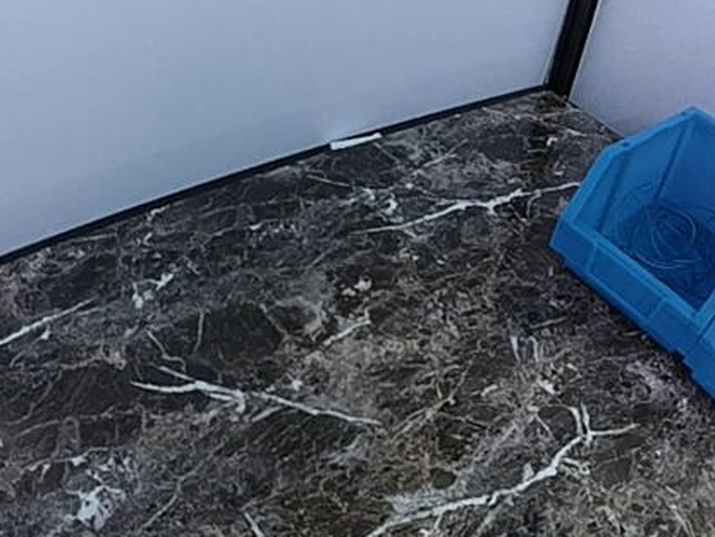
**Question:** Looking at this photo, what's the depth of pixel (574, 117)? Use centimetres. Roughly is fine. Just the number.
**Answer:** 72

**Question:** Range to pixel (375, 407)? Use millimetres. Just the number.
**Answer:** 392

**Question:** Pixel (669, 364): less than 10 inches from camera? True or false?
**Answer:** false

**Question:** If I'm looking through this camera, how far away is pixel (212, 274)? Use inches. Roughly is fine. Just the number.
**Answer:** 18

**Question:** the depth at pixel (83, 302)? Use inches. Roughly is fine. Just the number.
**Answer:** 17

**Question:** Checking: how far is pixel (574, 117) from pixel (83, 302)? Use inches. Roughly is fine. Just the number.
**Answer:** 24

